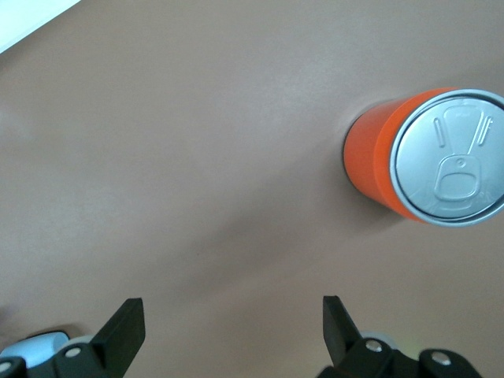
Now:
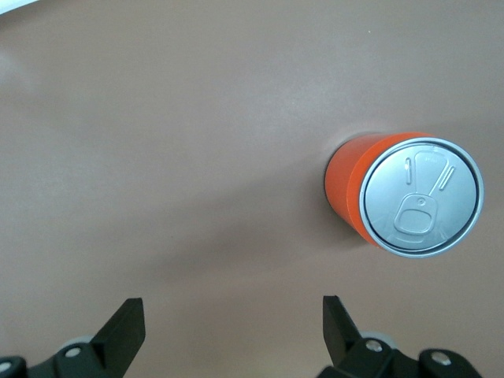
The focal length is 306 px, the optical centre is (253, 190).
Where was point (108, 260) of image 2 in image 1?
[138, 291]
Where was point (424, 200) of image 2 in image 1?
[463, 160]
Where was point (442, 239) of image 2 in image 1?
[492, 199]
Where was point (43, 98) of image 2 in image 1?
[40, 141]
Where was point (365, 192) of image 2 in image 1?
[395, 165]
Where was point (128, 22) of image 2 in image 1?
[107, 44]
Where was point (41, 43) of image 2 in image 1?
[26, 87]
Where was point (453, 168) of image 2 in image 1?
[490, 117]
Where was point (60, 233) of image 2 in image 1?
[85, 274]
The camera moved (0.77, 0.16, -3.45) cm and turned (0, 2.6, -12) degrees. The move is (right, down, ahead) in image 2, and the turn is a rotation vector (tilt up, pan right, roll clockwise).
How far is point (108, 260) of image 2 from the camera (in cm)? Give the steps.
Match in image 1: (138, 291)
Lens distortion: small
With the camera's turn undone = (138, 291) rotated by (0, -2.6, 12) degrees = (103, 265)
Parallax in x = 103 - 108 = -5 px, too small to triangulate
Depth by eye ≈ 63.5 cm
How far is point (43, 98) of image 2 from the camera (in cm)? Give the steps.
Match in image 1: (40, 141)
Lens distortion: small
With the camera's turn undone = (40, 141) rotated by (0, -2.6, 12) degrees = (34, 93)
Parallax in x = 34 - 43 = -9 px, too small to triangulate
Depth by eye ≈ 58.6 cm
